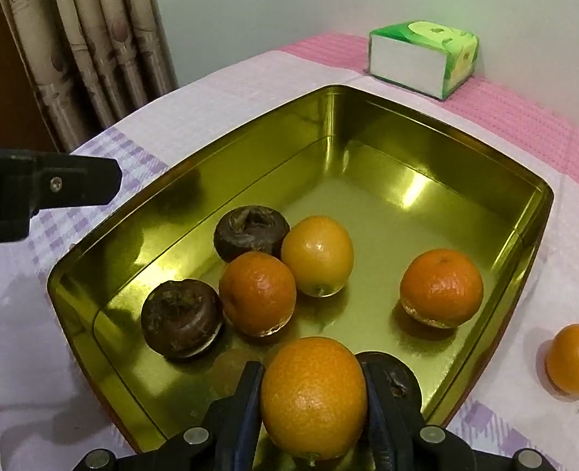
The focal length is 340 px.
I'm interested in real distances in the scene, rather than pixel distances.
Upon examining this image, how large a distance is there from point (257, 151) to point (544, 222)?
17.5 cm

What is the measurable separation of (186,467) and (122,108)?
1083 millimetres

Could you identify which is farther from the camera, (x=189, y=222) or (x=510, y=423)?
(x=189, y=222)

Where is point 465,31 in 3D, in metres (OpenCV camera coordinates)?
(0.219, -0.279, 0.336)

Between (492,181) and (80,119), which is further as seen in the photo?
(80,119)

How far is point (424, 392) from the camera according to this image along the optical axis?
5.21 inches

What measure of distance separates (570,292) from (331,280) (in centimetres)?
15.8

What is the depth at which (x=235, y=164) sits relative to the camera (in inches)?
8.17

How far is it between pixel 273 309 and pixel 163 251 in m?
0.095

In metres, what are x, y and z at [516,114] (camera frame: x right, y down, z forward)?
(0.251, -0.149, 0.302)

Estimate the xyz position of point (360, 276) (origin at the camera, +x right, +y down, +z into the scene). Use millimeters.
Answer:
(38, 22, 177)

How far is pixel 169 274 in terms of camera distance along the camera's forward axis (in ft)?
0.616

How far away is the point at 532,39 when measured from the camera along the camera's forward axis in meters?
0.274

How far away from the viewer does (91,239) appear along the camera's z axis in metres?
0.151

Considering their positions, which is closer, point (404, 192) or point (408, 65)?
point (404, 192)

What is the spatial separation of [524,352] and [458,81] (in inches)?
12.39

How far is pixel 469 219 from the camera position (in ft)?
0.646

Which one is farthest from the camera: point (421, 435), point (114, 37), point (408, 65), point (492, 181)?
point (114, 37)

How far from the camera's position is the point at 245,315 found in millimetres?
138

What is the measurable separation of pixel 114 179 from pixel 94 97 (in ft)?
3.084

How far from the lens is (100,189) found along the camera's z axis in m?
0.110

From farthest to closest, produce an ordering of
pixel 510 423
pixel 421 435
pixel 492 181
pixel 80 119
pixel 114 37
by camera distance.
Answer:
1. pixel 80 119
2. pixel 114 37
3. pixel 492 181
4. pixel 510 423
5. pixel 421 435

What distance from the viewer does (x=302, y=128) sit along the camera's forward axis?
0.235 meters
